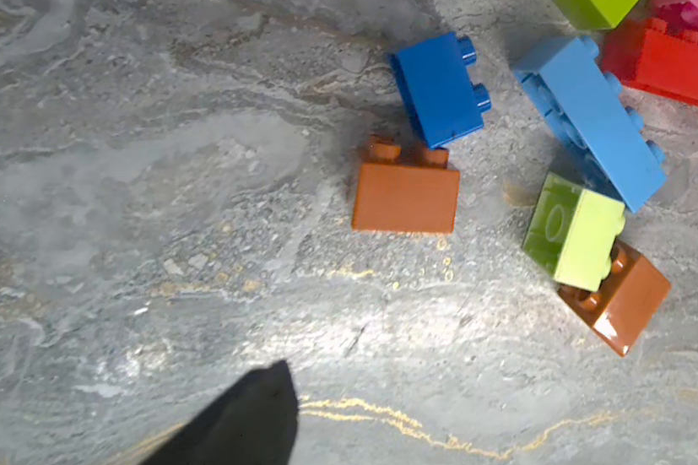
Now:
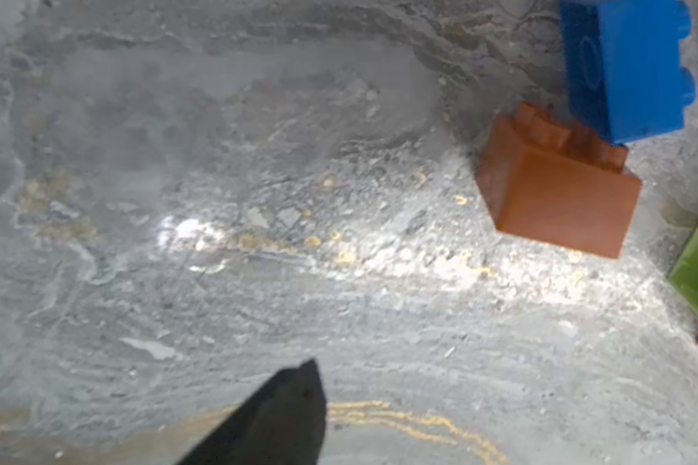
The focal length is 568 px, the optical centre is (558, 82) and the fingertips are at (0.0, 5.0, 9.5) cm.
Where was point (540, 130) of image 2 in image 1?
[377, 150]
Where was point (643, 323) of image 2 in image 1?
[510, 288]
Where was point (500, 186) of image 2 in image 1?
[353, 199]
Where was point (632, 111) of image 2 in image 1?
[440, 122]
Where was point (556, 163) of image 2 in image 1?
[391, 171]
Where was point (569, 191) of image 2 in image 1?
[405, 191]
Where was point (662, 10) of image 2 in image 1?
[449, 46]
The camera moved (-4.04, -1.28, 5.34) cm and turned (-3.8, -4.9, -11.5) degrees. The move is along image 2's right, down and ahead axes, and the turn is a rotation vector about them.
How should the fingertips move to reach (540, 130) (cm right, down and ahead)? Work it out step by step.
Match in image 1: (377, 150)
Lens distortion: small
Corrected for the turn = (377, 150) rotated by (3.8, 4.9, 11.5) degrees = (424, 80)
Shift in x = 424 − 540 = -116 px
Pixels from centre = 424 − 558 = -134 px
Depth = (focal length × move right − pixels from centre × move ahead) ÷ shift = (568 × (-4.04) − (-134) × 5.34) ÷ (-116) = (-2294.72 − (-715.56)) ÷ (-116) = -1579.16 ÷ (-116) = 13.6 cm
Right of the camera = (x − centre x) × depth ÷ focal length = (540 − 558) × 13.6 ÷ 568 = -0.4 cm
Down from the camera = (y − centre y) × depth ÷ focal length = (130 − 82) × 13.6 ÷ 568 = 1.1 cm
Offset = (right, down, depth) − fingertips = (-0.4, 1.1, 13.6) − (0.0, 5.0, 9.5) = (-0.4, -3.9, 4.1) cm
If I closed now, would that point be between the fingertips? no
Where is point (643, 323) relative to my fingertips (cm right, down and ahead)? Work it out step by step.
Match in image 1: (510, 288)
Lens distortion: small
Corrected for the turn = (510, 288) rotated by (3.8, 4.9, 11.5) degrees = (524, 237)
Shift in x = 524 − 643 = -119 px
Pixels from centre = 524 − 558 = -34 px
Depth = (focal length × move right − pixels from centre × move ahead) ÷ shift = (568 × (-4.04) − (-34) × 5.34) ÷ (-119) = (-2294.72 − (-181.56)) ÷ (-119) = -2113.16 ÷ (-119) = 17.8 cm
Right of the camera ≈ 2.7 cm
Down from the camera ≈ 7.1 cm
Offset = (right, down, depth) − fingertips = (2.7, 7.1, 17.8) − (0.0, 5.0, 9.5) = (2.7, 2.1, 8.3) cm
If I closed now, would that point be between the fingertips? no
